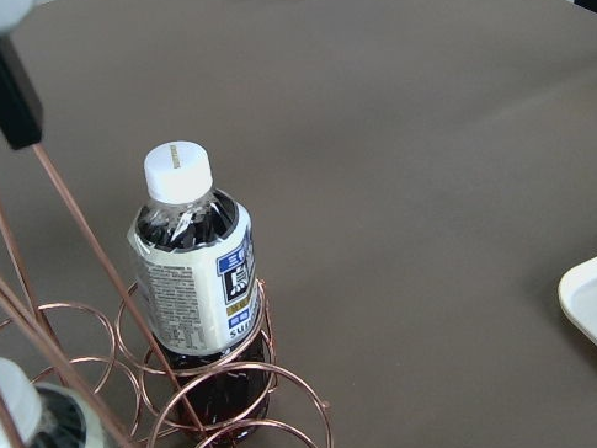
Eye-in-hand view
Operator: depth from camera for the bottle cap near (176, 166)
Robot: 25.4 cm
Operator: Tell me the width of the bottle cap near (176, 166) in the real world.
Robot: 2.9 cm
